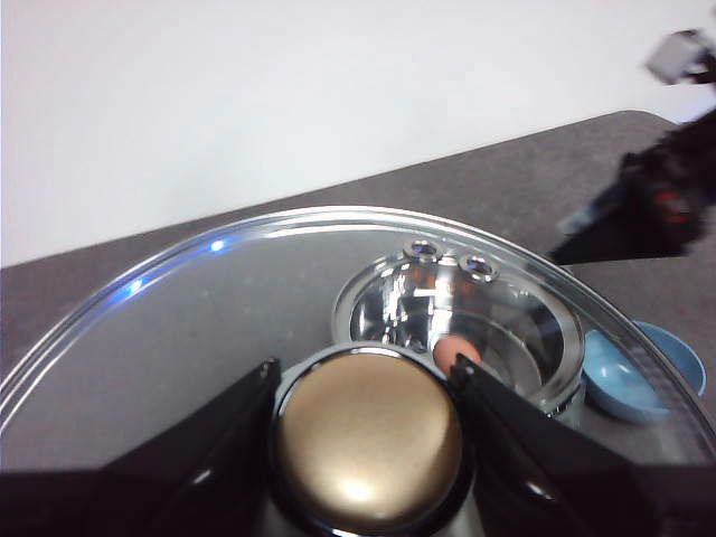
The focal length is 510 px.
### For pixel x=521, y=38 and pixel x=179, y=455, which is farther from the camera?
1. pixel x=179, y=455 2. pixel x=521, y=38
2

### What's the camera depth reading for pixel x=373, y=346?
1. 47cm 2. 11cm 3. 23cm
2

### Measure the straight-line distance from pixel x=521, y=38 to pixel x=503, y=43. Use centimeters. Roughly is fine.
4cm.

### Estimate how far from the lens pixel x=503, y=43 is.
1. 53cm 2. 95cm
2

